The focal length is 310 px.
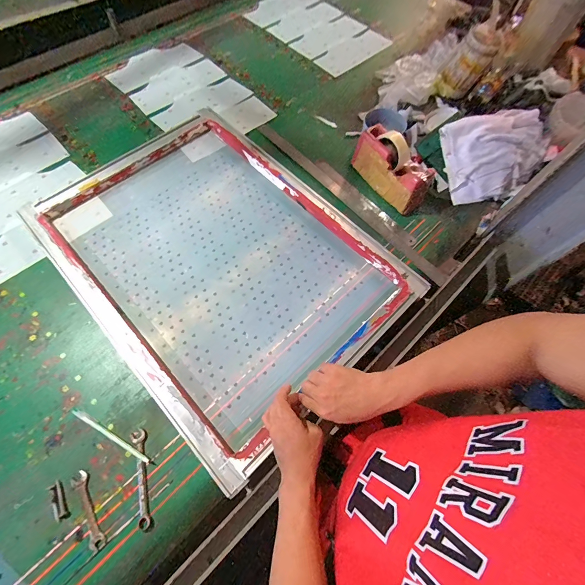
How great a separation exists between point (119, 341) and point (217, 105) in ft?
2.288

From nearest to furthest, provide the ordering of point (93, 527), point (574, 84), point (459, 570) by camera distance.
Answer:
point (459, 570) < point (93, 527) < point (574, 84)

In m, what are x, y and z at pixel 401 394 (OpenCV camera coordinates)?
(0.157, 0.147, 0.439)

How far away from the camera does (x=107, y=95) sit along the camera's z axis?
0.864 meters

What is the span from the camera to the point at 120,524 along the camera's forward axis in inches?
18.56

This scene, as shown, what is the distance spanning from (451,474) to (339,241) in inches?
19.34

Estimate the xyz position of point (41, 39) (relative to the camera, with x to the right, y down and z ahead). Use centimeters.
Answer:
(-73.6, -74.2, 89.8)

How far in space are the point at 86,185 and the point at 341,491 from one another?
2.666ft

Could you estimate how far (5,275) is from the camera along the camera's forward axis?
0.632 meters

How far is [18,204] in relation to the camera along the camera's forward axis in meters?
0.703

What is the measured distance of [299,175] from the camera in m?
0.749

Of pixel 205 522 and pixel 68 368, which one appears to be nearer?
pixel 205 522

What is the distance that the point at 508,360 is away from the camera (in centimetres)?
38.2

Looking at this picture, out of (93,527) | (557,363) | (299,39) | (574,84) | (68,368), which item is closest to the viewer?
(557,363)

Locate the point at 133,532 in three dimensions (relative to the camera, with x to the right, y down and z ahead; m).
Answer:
(-0.240, 0.364, 0.463)

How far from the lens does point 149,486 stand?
1.624 feet

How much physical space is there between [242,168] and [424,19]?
0.870m

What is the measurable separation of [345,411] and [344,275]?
0.303m

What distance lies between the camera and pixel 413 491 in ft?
1.026

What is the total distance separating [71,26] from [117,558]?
133.4 centimetres

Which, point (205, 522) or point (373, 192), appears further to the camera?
point (373, 192)

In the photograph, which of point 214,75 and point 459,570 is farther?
point 214,75

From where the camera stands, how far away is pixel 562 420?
261 millimetres
